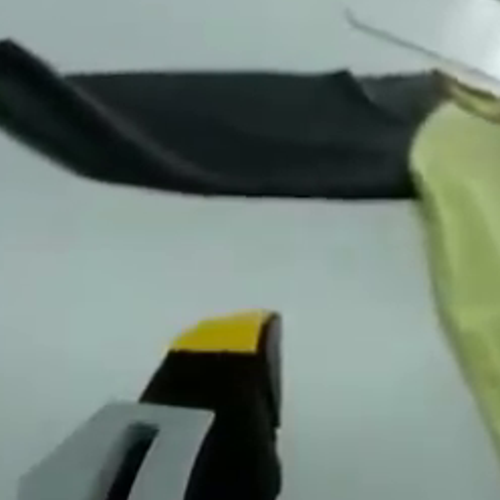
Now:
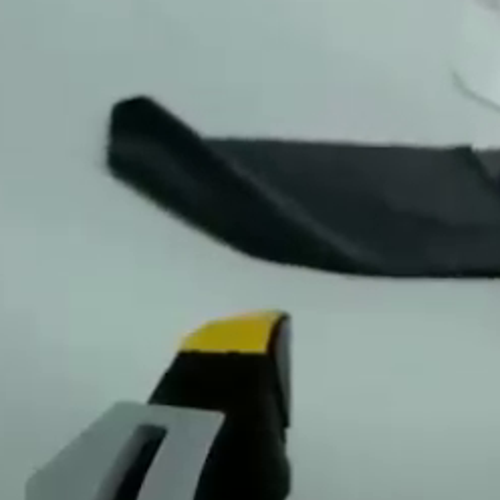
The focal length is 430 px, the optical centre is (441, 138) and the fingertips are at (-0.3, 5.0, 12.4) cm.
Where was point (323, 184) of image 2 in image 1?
[167, 111]
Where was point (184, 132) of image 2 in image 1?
[39, 68]
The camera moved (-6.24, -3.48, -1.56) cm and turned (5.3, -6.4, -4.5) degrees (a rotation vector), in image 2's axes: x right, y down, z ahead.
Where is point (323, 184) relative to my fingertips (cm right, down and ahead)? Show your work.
In image 1: (167, 111)
Lens distortion: too large to triangulate
Estimated depth ≈ 26.2 cm
Right of the camera ≈ -7.4 cm
Down from the camera ≈ 2.9 cm
Offset = (right, down, depth) − fingertips = (-7.4, 2.9, 26.2) − (-0.3, 5.0, 12.4) = (-7.1, -2.1, 13.8) cm
Between the fingers? no
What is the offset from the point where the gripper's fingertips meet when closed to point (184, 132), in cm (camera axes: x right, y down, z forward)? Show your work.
In image 1: (39, 68)
Lens distortion: too large to triangulate
Estimated depth ≈ 20.3 cm
Right of the camera ≈ -13.9 cm
Down from the camera ≈ -0.3 cm
Offset = (right, down, depth) − fingertips = (-13.9, -0.3, 20.3) − (-0.3, 5.0, 12.4) = (-13.6, -5.3, 7.9) cm
Between the fingers? no
